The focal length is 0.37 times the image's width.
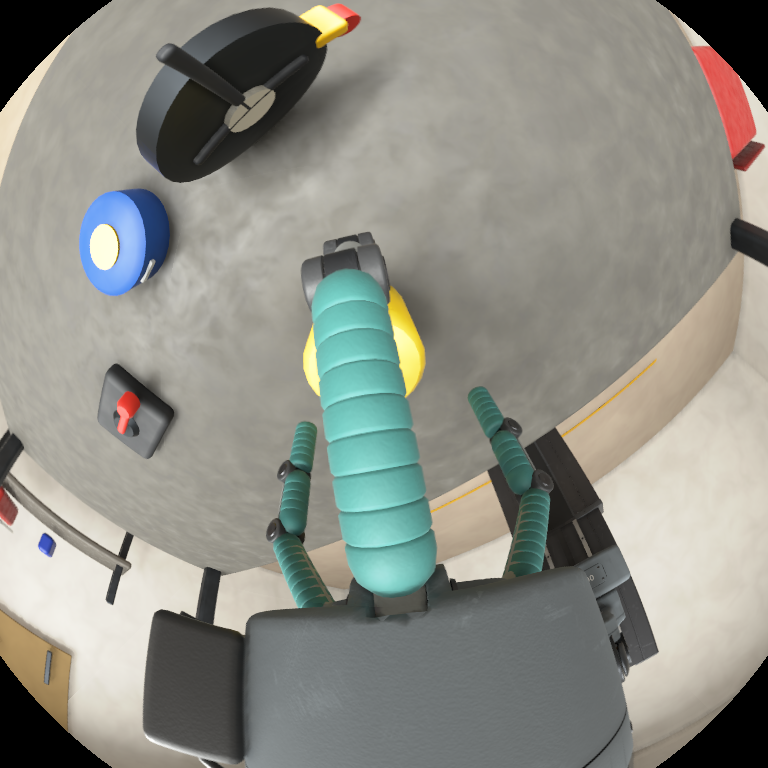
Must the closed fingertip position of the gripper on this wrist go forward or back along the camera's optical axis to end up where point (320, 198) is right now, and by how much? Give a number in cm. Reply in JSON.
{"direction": "forward", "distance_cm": 2.5}

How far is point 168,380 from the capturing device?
0.288m

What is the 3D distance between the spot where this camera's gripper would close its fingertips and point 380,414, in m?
0.133

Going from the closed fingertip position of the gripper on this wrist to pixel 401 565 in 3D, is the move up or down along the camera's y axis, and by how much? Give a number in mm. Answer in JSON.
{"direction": "down", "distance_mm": 36}

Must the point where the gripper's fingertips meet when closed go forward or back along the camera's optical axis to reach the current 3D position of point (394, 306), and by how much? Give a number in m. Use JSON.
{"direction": "forward", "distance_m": 0.024}

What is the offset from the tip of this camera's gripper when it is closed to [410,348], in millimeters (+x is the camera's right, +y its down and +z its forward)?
(20, -15, 17)

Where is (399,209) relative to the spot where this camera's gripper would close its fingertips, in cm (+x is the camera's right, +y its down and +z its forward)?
(1.5, -14.1, 3.7)

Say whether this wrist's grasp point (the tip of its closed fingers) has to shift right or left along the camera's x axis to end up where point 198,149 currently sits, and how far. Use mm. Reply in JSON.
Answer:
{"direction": "left", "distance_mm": 108}

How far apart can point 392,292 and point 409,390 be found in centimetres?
8.6

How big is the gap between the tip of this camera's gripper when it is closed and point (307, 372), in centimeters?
5.9

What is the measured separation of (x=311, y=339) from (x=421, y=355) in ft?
0.255

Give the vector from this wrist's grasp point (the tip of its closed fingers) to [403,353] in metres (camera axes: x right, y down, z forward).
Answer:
(0.015, -0.012, 0.019)

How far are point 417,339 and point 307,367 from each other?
0.080m

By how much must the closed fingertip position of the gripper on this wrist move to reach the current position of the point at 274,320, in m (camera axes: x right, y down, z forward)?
(-0.108, -0.054, 0.087)

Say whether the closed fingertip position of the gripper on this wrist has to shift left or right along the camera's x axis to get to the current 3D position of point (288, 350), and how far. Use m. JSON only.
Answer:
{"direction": "left", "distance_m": 0.099}

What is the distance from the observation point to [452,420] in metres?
0.365

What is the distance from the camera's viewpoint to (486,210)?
21.5 centimetres

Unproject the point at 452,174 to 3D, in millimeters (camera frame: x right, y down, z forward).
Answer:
(60, -182, 195)

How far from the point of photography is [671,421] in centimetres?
194.4

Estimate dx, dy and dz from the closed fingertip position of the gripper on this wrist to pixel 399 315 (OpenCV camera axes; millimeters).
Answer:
(12, -37, 13)
